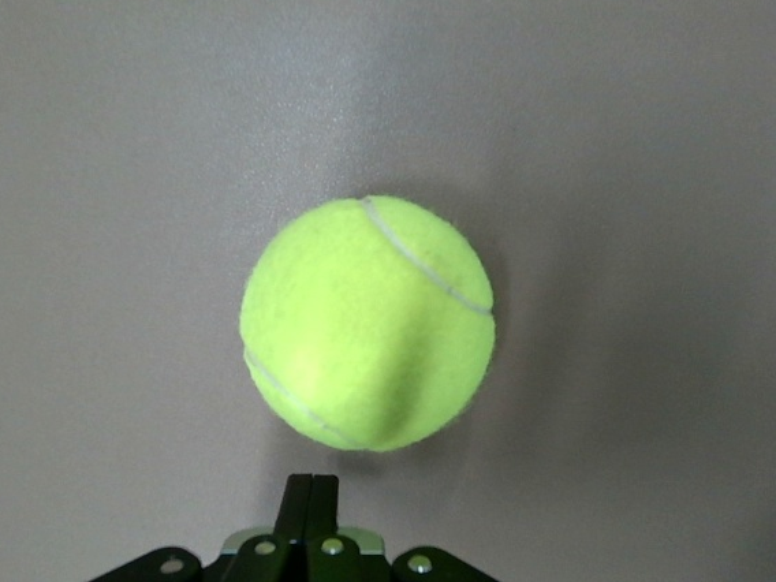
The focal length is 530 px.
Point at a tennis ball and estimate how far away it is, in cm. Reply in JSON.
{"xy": [369, 323], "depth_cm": 10.7}
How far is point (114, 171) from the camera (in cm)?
16.3
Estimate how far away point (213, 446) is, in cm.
17.5
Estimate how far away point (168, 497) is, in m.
0.181
